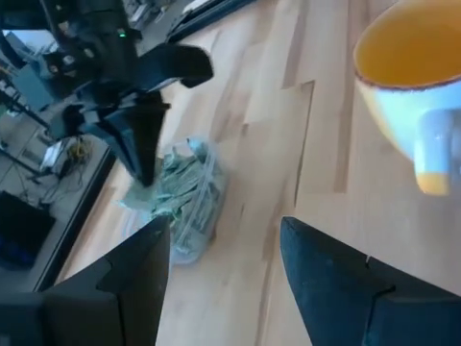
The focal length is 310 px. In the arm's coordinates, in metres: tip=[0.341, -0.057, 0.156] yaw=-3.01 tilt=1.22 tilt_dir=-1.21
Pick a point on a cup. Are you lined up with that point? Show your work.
Cup: pixel (428, 48)
Spot straight below the gripper: below the picture
Gap right in the picture: about 0.123 m
Gap up in the picture: about 0.134 m
Picture right, in the arm's axes = (cos(yaw), sin(yaw)) = (cos(-3.01), sin(-3.01)) = (-0.991, -0.131)
Picture up, in the arm's axes = (-sin(yaw), cos(yaw)) = (0.131, -0.991)
Move = gap right * picture right + gap up * picture up = 0.123 * (-0.991, -0.131) + 0.134 * (0.131, -0.991) = (-0.104, -0.149) m
Goal = tip + move = (0.341, -0.057) + (-0.104, -0.149) = (0.237, -0.206) m
Length of the move = sqrt((-0.104)^2 + (-0.149)^2) = 0.182 m
Lined up (within 0.02 m)? 0.182 >= 0.02, so no
